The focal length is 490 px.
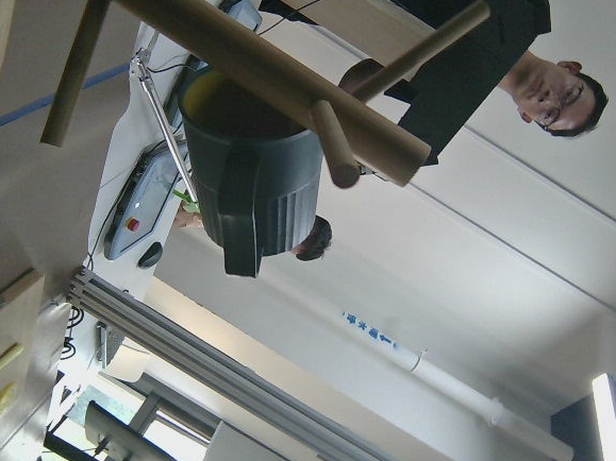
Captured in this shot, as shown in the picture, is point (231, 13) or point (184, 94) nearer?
point (184, 94)

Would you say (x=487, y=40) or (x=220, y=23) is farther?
(x=487, y=40)

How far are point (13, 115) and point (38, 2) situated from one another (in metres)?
0.102

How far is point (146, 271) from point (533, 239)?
189.2cm

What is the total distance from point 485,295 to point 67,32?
2.740 metres

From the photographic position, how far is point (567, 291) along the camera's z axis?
2.633m

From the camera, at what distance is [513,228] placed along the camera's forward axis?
2520 mm

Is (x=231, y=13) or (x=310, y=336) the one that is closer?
(x=231, y=13)

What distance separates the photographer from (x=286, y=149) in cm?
25.2

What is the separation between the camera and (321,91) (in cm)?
22.8

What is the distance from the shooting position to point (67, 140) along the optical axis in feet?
1.714

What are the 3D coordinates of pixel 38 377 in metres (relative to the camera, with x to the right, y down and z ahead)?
(-0.497, 0.272, 0.903)

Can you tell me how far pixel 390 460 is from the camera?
790mm

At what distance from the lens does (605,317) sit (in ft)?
8.696

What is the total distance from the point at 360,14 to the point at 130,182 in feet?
1.949

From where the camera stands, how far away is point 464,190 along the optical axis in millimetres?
2490

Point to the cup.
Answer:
(253, 172)

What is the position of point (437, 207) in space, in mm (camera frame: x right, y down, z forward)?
(676, -119, 2586)
